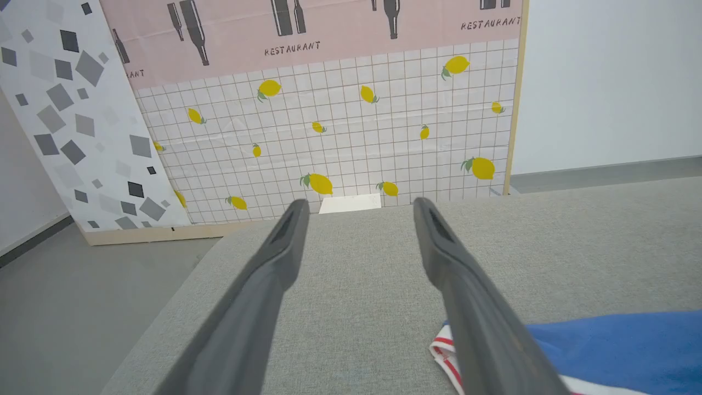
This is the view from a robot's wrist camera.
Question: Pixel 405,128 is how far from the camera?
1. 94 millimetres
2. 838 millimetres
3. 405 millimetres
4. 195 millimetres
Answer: 2. 838 millimetres

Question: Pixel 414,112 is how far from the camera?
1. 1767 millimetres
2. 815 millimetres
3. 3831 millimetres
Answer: 2. 815 millimetres

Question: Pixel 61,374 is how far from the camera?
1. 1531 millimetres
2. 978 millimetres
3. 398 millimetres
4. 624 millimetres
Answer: 4. 624 millimetres

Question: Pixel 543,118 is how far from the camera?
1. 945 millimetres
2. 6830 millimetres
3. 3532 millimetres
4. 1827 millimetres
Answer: 1. 945 millimetres

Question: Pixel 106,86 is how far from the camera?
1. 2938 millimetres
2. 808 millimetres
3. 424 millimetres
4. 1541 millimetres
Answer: 2. 808 millimetres

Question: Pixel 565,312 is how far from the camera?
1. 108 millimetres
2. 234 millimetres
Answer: 2. 234 millimetres

